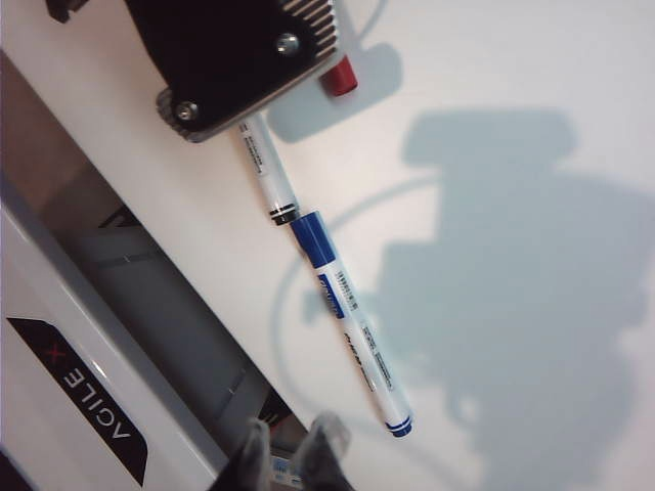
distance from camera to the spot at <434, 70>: 25.7 centimetres
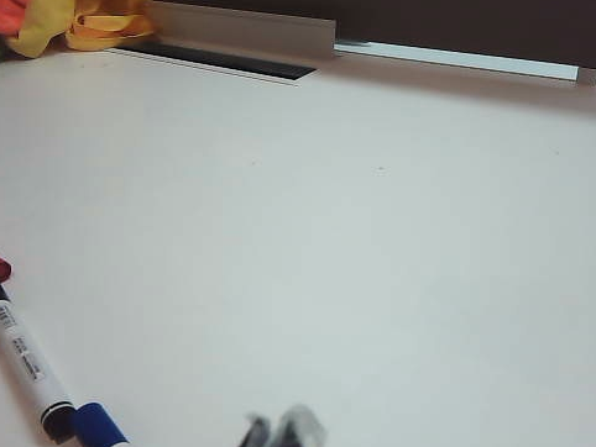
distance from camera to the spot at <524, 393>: 27.7 centimetres
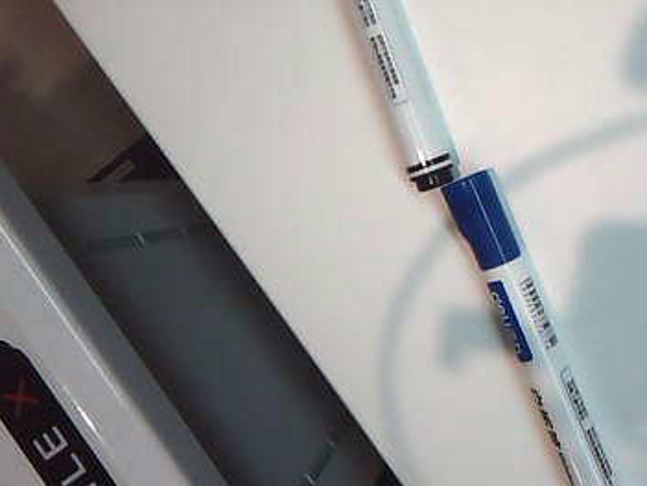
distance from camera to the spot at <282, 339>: 32.6 centimetres
